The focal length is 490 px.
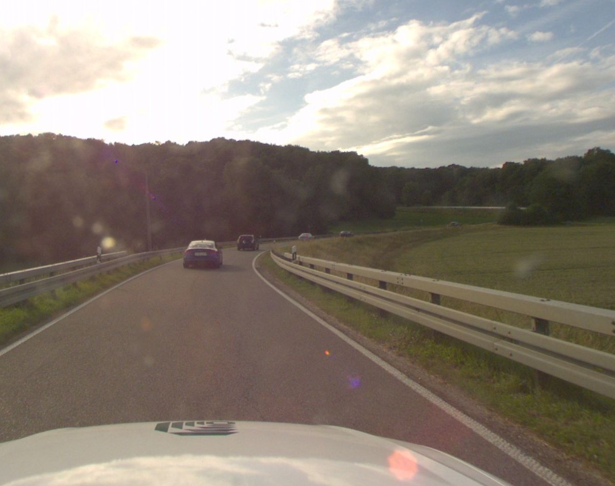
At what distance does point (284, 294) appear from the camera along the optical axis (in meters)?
14.2

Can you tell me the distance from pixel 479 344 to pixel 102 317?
7.12m

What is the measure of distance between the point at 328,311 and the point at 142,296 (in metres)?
5.46

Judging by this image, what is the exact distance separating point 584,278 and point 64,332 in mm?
55139

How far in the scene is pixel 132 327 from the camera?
335 inches

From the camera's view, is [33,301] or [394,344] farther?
[33,301]

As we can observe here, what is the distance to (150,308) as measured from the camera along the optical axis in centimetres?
1078

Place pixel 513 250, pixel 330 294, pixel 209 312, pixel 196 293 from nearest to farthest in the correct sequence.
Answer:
pixel 209 312
pixel 330 294
pixel 196 293
pixel 513 250

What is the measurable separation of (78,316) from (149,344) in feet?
10.6

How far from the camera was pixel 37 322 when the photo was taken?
843 cm

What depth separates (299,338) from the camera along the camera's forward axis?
8053 millimetres

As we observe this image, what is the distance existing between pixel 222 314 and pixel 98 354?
12.9ft

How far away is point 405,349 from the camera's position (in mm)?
7259

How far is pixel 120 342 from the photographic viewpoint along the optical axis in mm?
7386

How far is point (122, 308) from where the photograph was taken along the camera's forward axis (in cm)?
1080

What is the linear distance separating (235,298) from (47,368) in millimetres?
7346

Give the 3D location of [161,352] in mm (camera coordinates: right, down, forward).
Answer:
(-2106, 1552, 6756)

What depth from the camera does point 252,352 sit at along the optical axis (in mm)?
6944

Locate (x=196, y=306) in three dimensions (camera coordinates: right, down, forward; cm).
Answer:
(-270, 148, 1136)

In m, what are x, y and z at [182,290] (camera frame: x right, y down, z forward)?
(-3.87, 1.43, 14.43)

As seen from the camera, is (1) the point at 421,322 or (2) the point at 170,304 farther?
(2) the point at 170,304

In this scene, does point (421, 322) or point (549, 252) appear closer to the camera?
point (421, 322)

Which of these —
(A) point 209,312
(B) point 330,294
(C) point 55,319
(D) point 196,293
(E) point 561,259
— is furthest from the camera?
(E) point 561,259
